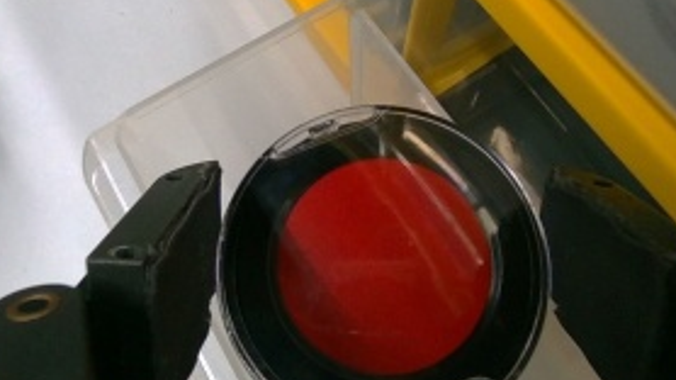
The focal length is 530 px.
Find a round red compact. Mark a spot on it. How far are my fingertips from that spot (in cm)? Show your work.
Where the fingertips would meet: at (368, 198), depth: about 11.2 cm
Round red compact: at (382, 266), depth: about 8.2 cm
Ahead = object depth - fingertip depth = 8.2 - 11.2 = -3.0 cm
Right of the fingertips: about 0.0 cm
Down from the fingertips: about 0.8 cm
Total distance = sqrt(ahead^2 + right^2 + down^2) = sqrt((-3.0)^2 + 0.0^2 + 0.8^2) = 3.1 cm
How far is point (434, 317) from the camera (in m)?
0.08
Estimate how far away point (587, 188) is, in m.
0.09
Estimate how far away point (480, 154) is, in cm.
8.7
